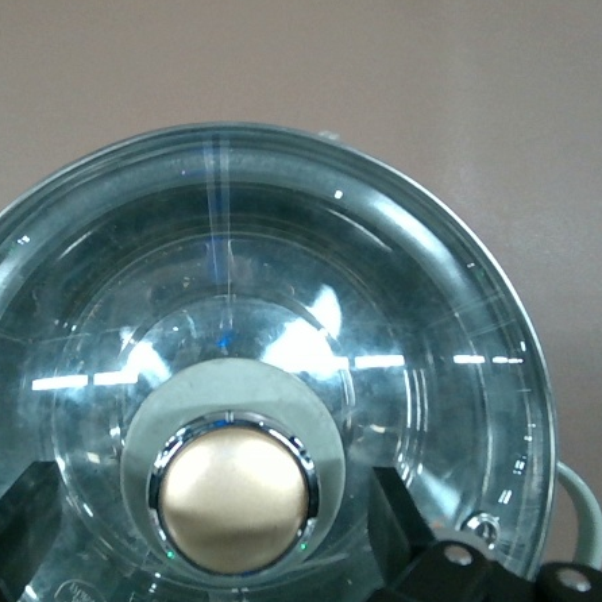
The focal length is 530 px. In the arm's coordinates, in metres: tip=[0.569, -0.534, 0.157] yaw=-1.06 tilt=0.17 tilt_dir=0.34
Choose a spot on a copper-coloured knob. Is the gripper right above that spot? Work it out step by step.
Copper-coloured knob: pixel (232, 497)
Spot straight below the gripper: (215, 493)
Error right in the picture ≈ 0.006 m
Error up in the picture ≈ 0.010 m
Picture right, in the arm's axes = (cos(yaw), sin(yaw)) = (cos(-1.06), sin(-1.06)) = (0.489, -0.872)
Picture up, in the arm's axes = (-sin(yaw), cos(yaw)) = (0.872, 0.489)
Move = error right × picture right + error up × picture up = 0.006 × (0.489, -0.872) + 0.010 × (0.872, 0.489) = (0.012, 0.000) m
New position = tip + move = (0.569, -0.534) + (0.012, 0.000) = (0.581, -0.534) m
Distance to move = √(0.012² + 0.000²) = 0.012 m
Lined up (within 0.02 m)? 0.012 < 0.02, so yes
